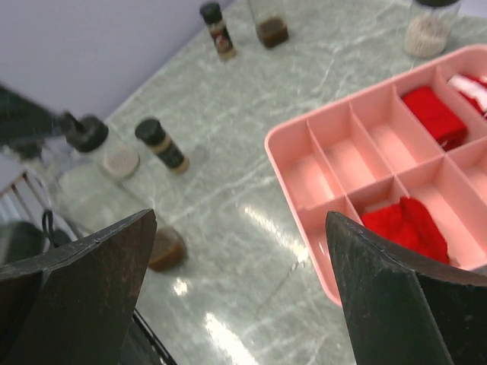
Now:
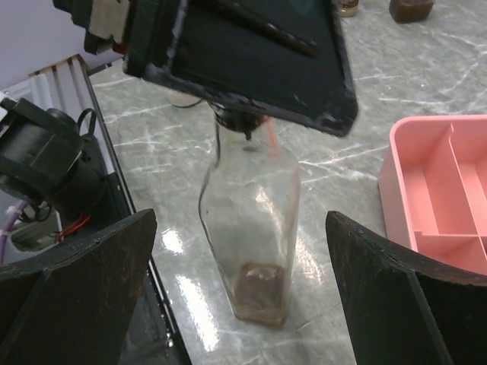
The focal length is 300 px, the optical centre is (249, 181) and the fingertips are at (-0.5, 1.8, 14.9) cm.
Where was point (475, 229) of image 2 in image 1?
[342, 191]
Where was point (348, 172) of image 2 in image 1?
[261, 181]
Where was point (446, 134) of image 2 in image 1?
[307, 128]
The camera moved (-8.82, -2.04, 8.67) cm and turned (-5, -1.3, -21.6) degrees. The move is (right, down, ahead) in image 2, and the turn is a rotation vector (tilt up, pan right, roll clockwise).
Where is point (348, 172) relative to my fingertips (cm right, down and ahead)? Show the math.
In image 1: (261, 181)
Lens distortion: small
Corrected for the turn = (261, 181) rotated by (5, 1.3, 21.6) degrees = (272, 161)
Shift in x = 272 - 348 = -76 px
Pixels from centre = 272 - 249 = 23 px
Depth = (focal length * move right - pixels from centre * move ahead) / shift = (300 * (-8.82) - 23 * 8.67) / (-76) = (-2646 - 199.41) / (-76) = -2845.41 / (-76) = 37.4 cm
Right of the camera = (x - centre x) * depth / focal length = (348 - 249) * 37.4 / 300 = 12.3 cm
Down from the camera = (y - centre y) * depth / focal length = (172 - 181) * 37.4 / 300 = -1.1 cm
Offset = (right, down, depth) - fingertips = (12.3, -1.1, 37.4) - (-0.5, 1.8, 14.9) = (12.8, -2.9, 22.5) cm
Would the fingertips close on that exact spot? no
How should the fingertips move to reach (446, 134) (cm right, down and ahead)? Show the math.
In image 1: (307, 128)
Lens distortion: small
Corrected for the turn = (307, 128) rotated by (5, 1.3, 21.6) degrees = (336, 128)
Shift in x = 336 - 446 = -110 px
Pixels from centre = 336 - 249 = 87 px
Depth = (focal length * move right - pixels from centre * move ahead) / shift = (300 * (-8.82) - 87 * 8.67) / (-110) = (-2646 - 754.29) / (-110) = -3400.29 / (-110) = 30.9 cm
Right of the camera ~ 20.5 cm
Down from the camera ~ -4.8 cm
Offset = (right, down, depth) - fingertips = (20.5, -4.8, 30.9) - (-0.5, 1.8, 14.9) = (21.0, -6.6, 16.0) cm
Would the fingertips close on that exact spot? no
